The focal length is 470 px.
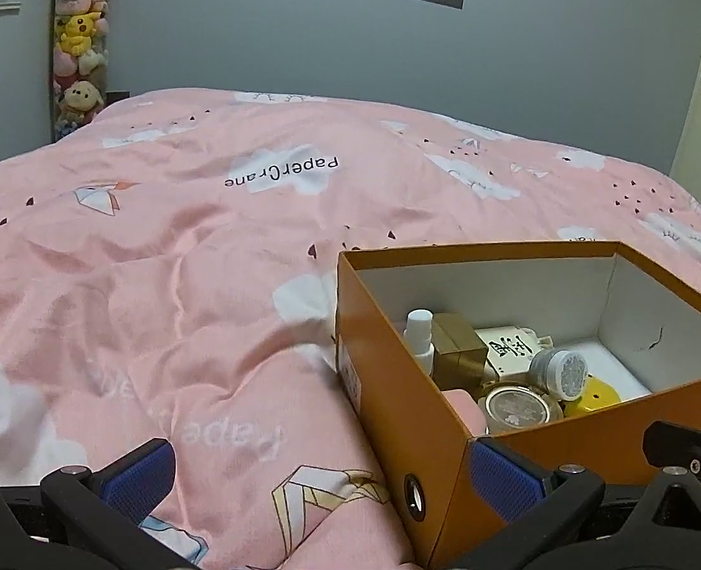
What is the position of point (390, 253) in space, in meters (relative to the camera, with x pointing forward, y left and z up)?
(0.363, -0.031, 0.024)

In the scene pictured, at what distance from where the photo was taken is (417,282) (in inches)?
14.99

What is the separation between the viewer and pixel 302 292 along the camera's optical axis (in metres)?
0.399

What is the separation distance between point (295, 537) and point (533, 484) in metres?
0.171

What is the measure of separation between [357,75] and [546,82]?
3.062 ft

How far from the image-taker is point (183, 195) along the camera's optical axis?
1.699 feet

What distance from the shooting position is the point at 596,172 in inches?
42.88

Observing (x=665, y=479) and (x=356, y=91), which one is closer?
(x=665, y=479)

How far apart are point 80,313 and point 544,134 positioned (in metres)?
2.358

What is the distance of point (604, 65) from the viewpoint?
199.6 cm

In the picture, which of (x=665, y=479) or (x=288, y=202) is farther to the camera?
(x=288, y=202)

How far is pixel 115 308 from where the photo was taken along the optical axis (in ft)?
1.118

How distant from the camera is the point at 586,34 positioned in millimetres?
1925

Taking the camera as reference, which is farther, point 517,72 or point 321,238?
point 517,72

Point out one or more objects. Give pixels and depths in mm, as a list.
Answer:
- bedspread (98, 286): 338 mm
- round tin (522, 407): 328 mm
- open orange cardboard box (383, 388): 269 mm

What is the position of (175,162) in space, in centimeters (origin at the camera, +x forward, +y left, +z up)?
(67.6, 26.4, 19.2)

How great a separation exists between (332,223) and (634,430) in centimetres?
47.1

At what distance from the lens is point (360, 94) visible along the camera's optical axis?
207.3 cm
